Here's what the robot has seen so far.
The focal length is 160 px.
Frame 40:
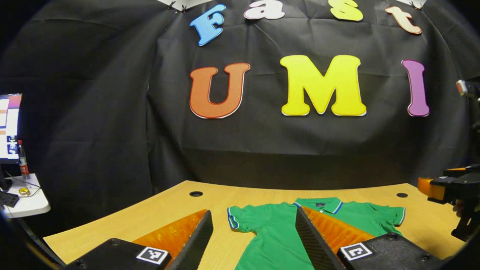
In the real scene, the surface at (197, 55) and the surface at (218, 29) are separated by 22.4 cm, point to point.
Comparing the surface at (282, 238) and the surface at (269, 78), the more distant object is the surface at (269, 78).
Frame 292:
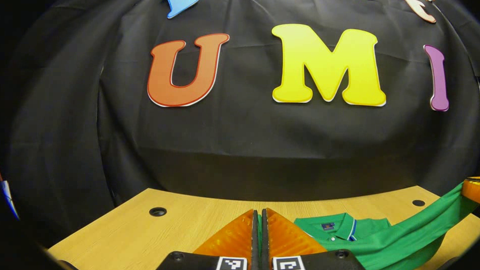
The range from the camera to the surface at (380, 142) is 34.0 cm.
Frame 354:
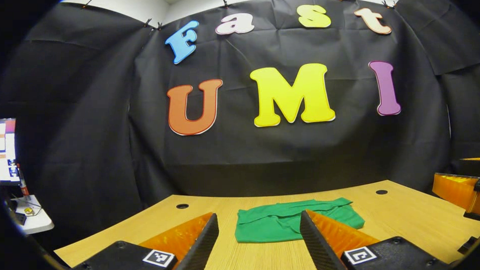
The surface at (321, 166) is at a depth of 59.8 cm.
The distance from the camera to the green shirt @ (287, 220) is 42.3 cm.
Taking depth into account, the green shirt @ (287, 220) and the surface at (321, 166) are 30.1 cm apart.
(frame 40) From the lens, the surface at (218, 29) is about 75.0 cm away.
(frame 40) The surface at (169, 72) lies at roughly 77.7 cm from the camera.
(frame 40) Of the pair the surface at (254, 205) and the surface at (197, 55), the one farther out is the surface at (197, 55).
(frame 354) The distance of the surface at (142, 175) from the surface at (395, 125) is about 132.9 cm.
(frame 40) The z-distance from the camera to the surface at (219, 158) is 69.8 cm.
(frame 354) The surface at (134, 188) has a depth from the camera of 71.2 cm.
